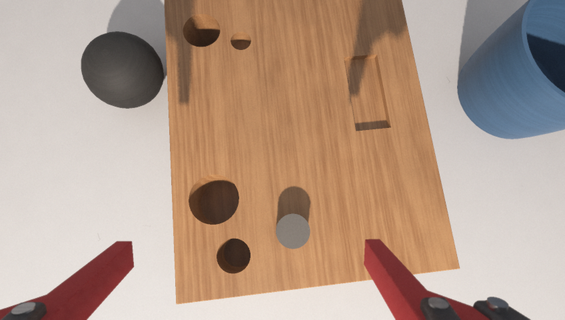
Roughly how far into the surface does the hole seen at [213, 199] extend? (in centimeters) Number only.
3.4
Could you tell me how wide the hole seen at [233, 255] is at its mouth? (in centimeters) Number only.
2.0
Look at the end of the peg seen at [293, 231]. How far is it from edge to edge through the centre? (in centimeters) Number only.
2.0
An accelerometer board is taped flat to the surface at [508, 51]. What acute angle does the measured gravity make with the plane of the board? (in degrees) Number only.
0
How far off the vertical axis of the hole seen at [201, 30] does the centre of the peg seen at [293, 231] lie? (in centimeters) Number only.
15.1
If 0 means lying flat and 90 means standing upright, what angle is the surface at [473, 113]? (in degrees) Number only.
81
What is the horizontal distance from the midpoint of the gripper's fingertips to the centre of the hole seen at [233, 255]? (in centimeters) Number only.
1.6
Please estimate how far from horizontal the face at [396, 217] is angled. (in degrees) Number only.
0
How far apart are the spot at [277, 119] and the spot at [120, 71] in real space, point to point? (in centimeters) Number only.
11.4
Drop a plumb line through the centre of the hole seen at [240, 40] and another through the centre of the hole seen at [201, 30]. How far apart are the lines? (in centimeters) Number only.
2.9
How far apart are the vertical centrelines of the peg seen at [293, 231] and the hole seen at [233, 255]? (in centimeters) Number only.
3.8
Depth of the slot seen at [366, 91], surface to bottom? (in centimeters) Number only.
0.5
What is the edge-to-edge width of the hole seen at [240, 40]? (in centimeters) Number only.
1.4
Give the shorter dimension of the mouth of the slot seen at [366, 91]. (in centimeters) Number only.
2.4
